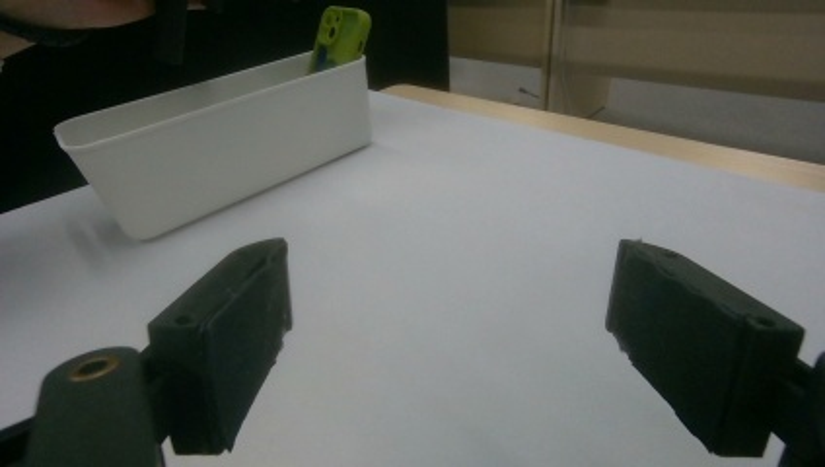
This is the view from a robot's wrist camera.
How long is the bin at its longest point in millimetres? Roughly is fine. roughly 256 millimetres
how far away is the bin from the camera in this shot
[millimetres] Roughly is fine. roughly 371 millimetres
